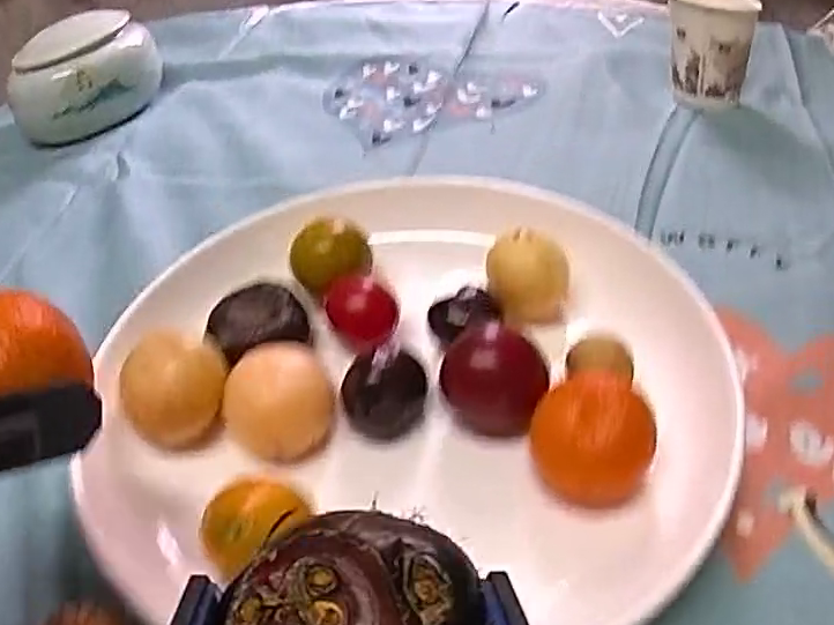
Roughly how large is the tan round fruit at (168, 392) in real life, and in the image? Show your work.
True size ≈ 4.5 cm
Edges: (154, 444), (185, 336)
Size in the image = √((185 - 154)² + (444 - 336)²) = 112 px
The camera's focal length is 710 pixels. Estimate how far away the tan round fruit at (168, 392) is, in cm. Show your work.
Depth = focal length × true size / size in the image = 710 × 4.5 / 112 = 28.5 cm
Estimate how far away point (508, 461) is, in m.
0.26
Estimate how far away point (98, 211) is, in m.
0.44
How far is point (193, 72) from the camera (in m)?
0.59
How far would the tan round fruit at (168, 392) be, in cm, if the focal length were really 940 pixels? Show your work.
Depth = focal length × true size / size in the image = 940 × 4.5 / 112 = 37.8 cm
